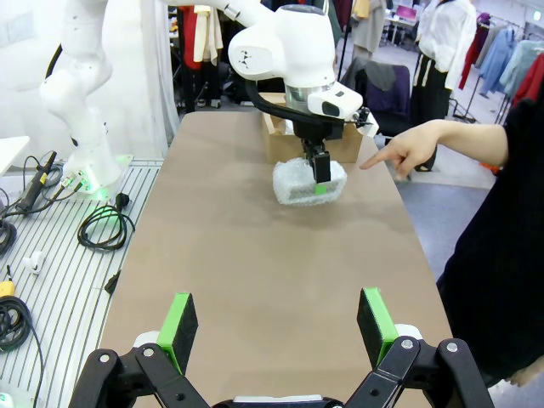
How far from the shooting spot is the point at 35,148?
4.766ft

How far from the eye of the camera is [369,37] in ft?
7.470

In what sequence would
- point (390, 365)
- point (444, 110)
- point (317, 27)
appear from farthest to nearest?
point (444, 110)
point (317, 27)
point (390, 365)

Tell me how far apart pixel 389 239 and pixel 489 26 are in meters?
3.754

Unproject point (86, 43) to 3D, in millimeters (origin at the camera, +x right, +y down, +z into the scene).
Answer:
(-428, -384, 544)

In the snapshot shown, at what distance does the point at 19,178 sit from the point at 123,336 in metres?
0.937

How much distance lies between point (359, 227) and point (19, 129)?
1880mm

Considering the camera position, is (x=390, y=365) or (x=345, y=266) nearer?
(x=390, y=365)

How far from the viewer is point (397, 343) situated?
92mm

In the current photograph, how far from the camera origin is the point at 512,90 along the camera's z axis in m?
2.144

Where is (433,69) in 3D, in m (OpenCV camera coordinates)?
(1.189, -1.054, 1.917)

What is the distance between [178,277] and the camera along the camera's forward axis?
0.521 meters

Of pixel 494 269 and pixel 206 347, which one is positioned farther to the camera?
pixel 494 269

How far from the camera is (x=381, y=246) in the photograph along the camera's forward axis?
1.960 ft

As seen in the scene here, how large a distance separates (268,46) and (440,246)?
1835mm

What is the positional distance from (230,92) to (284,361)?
316.9cm

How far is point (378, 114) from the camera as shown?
2245 mm

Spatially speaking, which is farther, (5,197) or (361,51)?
(361,51)

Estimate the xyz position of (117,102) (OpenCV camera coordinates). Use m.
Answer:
(-0.819, -0.575, 1.425)

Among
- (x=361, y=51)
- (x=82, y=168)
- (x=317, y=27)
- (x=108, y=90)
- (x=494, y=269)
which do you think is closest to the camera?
(x=317, y=27)

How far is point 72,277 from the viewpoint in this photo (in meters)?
0.636

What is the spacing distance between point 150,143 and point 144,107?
0.243 metres

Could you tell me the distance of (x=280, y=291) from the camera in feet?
1.687
